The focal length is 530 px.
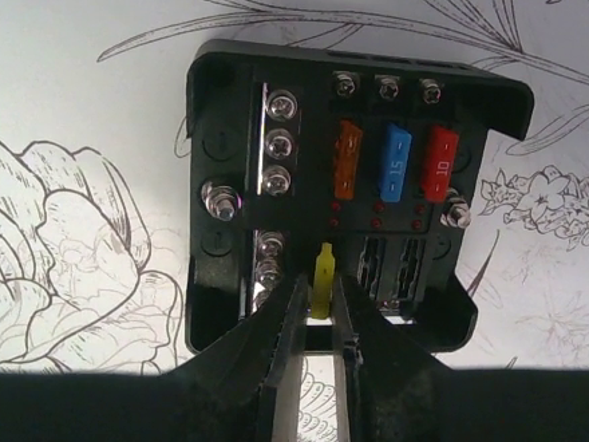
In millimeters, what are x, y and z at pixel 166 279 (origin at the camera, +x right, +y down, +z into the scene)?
(-42, 19, 178)

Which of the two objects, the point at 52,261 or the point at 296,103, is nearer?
the point at 296,103

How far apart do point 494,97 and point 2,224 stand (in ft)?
0.49

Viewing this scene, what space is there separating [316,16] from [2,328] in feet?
0.47

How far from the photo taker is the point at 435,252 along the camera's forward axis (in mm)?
162

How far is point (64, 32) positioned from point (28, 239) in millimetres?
64

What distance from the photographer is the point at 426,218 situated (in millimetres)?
153

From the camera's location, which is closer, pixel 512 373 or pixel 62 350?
pixel 512 373

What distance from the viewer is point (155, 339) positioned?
0.19 metres

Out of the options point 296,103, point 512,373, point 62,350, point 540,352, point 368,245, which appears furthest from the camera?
point 540,352

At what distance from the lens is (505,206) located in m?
0.18

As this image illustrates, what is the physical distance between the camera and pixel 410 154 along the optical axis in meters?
0.14

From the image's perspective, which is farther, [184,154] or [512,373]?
[184,154]

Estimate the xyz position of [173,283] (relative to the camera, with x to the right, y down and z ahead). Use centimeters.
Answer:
(-4.0, 2.1, 17.9)

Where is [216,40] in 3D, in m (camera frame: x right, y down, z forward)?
(-0.021, -0.049, 0.144)

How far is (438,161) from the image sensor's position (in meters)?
0.14

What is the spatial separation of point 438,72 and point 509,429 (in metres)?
0.12

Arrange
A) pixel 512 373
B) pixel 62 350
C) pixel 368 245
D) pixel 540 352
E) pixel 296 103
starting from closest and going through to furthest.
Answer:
pixel 512 373 → pixel 296 103 → pixel 368 245 → pixel 62 350 → pixel 540 352

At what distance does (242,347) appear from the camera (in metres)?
0.09

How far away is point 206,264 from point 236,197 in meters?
0.02

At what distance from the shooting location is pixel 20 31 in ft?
0.47

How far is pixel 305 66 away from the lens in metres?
0.13

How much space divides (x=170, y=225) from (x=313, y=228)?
5.0 cm
